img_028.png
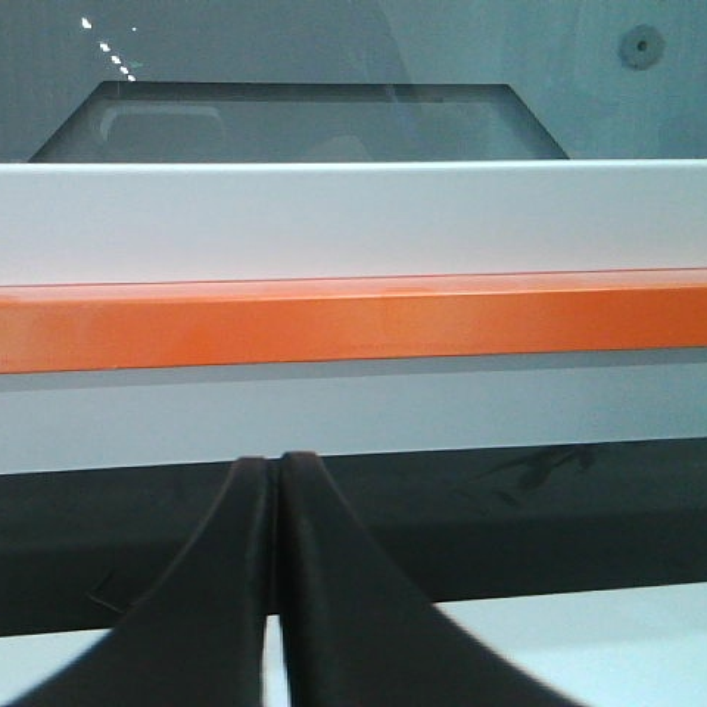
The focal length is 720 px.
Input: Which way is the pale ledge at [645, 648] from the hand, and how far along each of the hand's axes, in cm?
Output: right 12.6, down 12.1 and forward 8.4
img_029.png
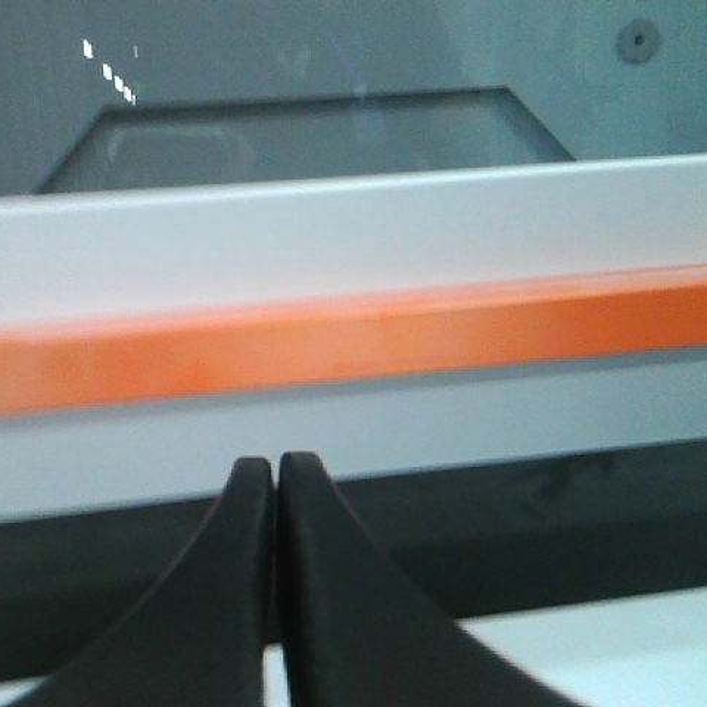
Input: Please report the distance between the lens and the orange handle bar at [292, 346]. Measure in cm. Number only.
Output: 21.5
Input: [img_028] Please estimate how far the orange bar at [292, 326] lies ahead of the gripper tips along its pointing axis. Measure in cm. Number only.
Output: 9.8
